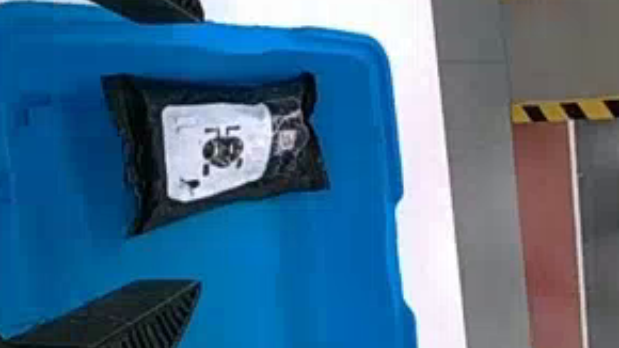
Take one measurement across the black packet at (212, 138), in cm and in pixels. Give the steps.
True size: about 11.6 cm
Endpoints: (124, 155), (308, 121)
Apparent size = sqrt((308 - 124)^2 + (155 - 121)^2) = 187 px
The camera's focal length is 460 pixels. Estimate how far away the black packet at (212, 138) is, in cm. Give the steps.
Distance = focal length * true size / apparent size = 460 * 11.6 / 187 = 28.5 cm
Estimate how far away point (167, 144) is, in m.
0.246
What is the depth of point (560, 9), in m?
2.102
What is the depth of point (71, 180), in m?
0.247
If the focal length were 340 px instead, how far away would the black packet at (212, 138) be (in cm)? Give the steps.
Distance = focal length * true size / apparent size = 340 * 11.6 / 187 = 21.1 cm
